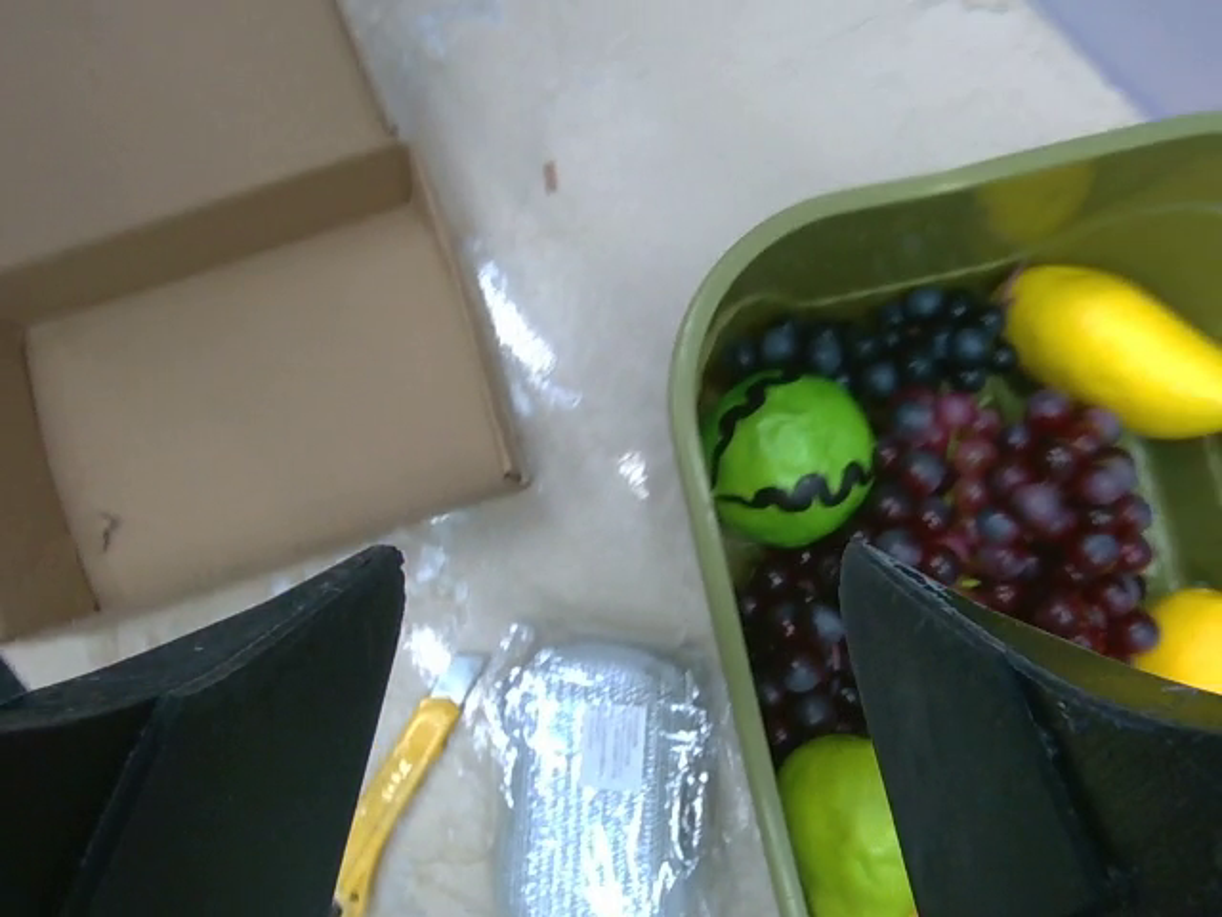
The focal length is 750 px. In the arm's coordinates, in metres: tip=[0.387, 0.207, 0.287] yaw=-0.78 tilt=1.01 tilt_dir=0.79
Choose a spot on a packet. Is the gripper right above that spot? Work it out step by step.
Packet: at (592, 784)
Where the gripper would land: (618, 569)
Error right in the picture ≈ -0.012 m
Error up in the picture ≈ -0.100 m
Picture right, in the arm's axes = (cos(yaw), sin(yaw)) = (cos(-0.78), sin(-0.78)) = (0.711, -0.703)
Picture up, in the arm's axes = (-sin(yaw), cos(yaw)) = (0.703, 0.711)
Move = error right × picture right + error up × picture up = -0.012 × (0.711, -0.703) + (-0.100) × (0.703, 0.711) = (-0.079, -0.063) m
Target = tip + move = (0.387, 0.207) + (-0.079, -0.063) = (0.308, 0.144) m
Distance to move = √((-0.079)² + (-0.063)²) = 0.101 m
Lined up (within 0.02 m)? 0.101 ≥ 0.02, so no
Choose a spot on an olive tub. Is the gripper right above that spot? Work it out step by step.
Olive tub: at (692, 402)
Where the gripper would land: (618, 569)
Error right in the picture ≈ 0.024 m
Error up in the picture ≈ 0.055 m
Picture right, in the arm's axes = (cos(yaw), sin(yaw)) = (cos(-0.78), sin(-0.78)) = (0.711, -0.703)
Picture up, in the arm's axes = (-sin(yaw), cos(yaw)) = (0.703, 0.711)
Move = error right × picture right + error up × picture up = 0.024 × (0.711, -0.703) + 0.055 × (0.703, 0.711) = (0.056, 0.022) m
Target = tip + move = (0.387, 0.207) + (0.056, 0.022) = (0.443, 0.229) m
Distance to move = √(0.056² + 0.022²) = 0.060 m
Lined up (within 0.02 m)? 0.060 ≥ 0.02, so no
